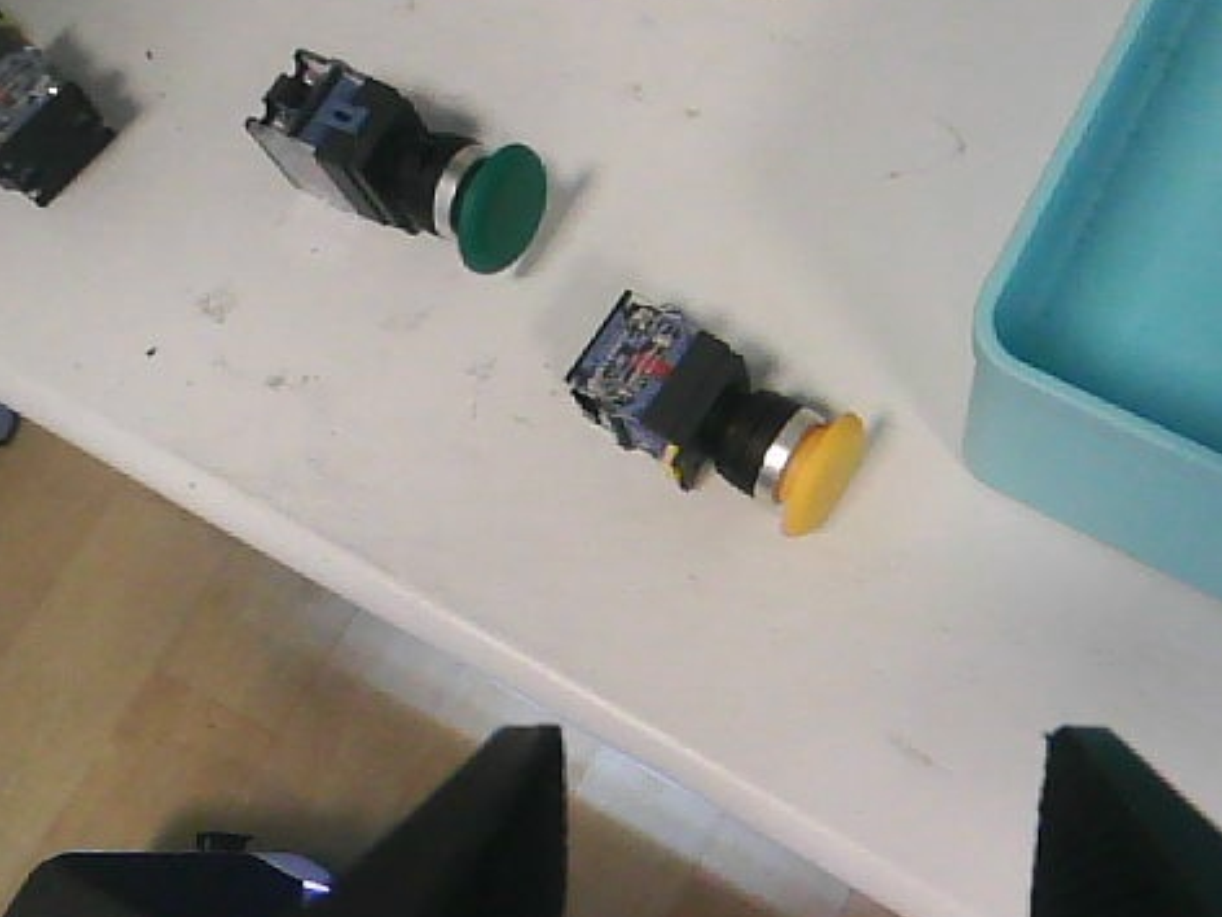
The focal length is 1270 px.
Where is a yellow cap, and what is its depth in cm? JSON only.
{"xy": [827, 457], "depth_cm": 33.8}
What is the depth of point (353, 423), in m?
0.370
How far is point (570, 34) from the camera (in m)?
0.405
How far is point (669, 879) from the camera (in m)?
1.141
